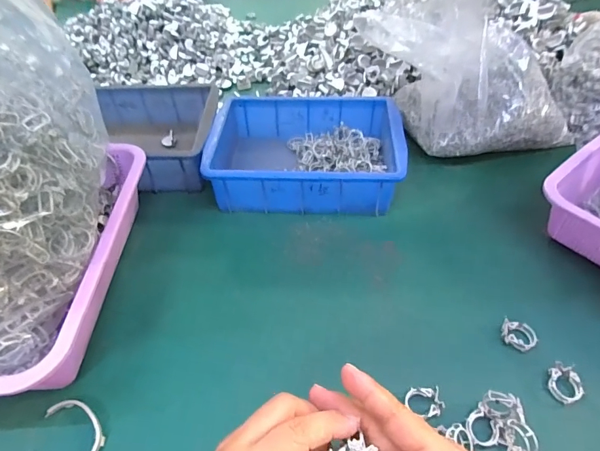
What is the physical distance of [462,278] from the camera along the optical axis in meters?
0.422

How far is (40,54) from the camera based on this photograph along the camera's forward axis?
300 mm

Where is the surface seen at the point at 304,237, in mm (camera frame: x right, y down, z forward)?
(5, 14, 471)

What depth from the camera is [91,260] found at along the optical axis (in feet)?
1.184

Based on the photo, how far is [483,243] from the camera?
450 mm

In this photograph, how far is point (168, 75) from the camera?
71.1 centimetres

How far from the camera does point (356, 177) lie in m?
0.461

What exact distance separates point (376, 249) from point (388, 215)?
0.058 m

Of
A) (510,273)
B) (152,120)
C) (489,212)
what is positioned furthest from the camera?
(152,120)

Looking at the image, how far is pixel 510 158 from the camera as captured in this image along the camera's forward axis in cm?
55.3

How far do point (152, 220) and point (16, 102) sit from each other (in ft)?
0.759

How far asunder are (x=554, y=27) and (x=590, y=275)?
47.9 centimetres

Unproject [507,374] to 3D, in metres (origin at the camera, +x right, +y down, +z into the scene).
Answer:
(0.189, 0.135, 0.357)

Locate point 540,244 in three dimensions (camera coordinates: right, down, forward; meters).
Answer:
(0.274, 0.022, 0.448)

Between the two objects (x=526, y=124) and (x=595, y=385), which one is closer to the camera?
(x=595, y=385)

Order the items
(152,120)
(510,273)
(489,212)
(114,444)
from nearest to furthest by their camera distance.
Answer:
(114,444) → (510,273) → (489,212) → (152,120)

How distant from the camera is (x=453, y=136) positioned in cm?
52.9

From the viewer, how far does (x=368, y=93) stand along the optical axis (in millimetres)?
636

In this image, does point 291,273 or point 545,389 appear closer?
point 545,389

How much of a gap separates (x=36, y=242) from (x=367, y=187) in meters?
0.331

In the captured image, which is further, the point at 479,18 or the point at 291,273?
the point at 479,18

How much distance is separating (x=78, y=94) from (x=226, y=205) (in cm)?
20.7

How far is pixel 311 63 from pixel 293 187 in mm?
323
